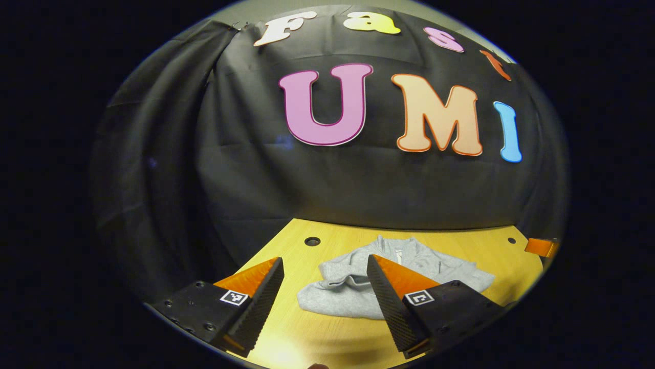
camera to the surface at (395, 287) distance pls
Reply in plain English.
Around 79 mm.
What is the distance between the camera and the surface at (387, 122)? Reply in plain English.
It's roughly 450 mm from the lens.
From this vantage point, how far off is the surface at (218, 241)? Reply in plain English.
Depth: 645 mm.
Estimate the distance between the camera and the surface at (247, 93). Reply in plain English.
Close to 484 mm.
